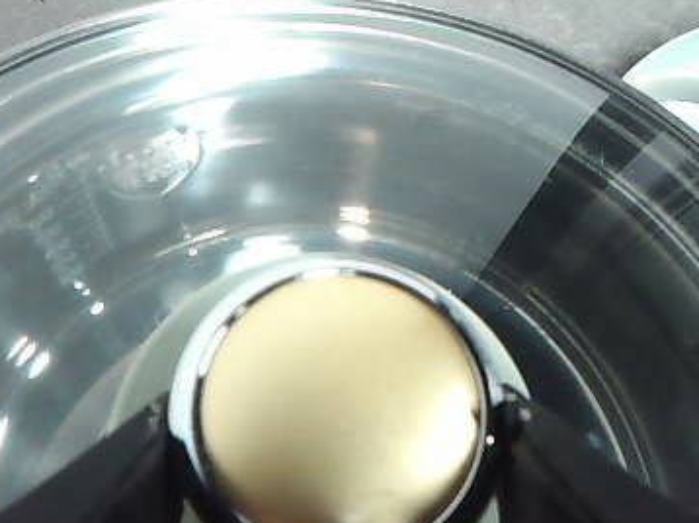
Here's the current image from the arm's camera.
<question>Estimate the distance from the camera to point (491,123). Use meters.</question>
<answer>Roughly 0.205 metres.</answer>
<question>distance camera point (364,28)
Use meters.</question>
<answer>Roughly 0.206 metres.</answer>
<question>distance from camera to point (614,14), in meters?</question>
<answer>Roughly 0.393 metres.</answer>
<question>how far away is point (473,28) from the camera in this shot
Use meters.</question>
<answer>Roughly 0.206 metres.</answer>
<question>From point (219,192), how far is point (473,28), in meters?</question>
<answer>Roughly 0.072 metres.</answer>
<question>Need depth of point (377,49) from the camera. Use meters.</question>
<answer>Roughly 0.206 metres.</answer>
<question>Where along the depth axis is point (219,192), counting from the camera, in meters?</question>
<answer>Roughly 0.215 metres.</answer>
<question>What's the z-distance of point (196,24) from the camera, in meters?</question>
<answer>Roughly 0.205 metres.</answer>
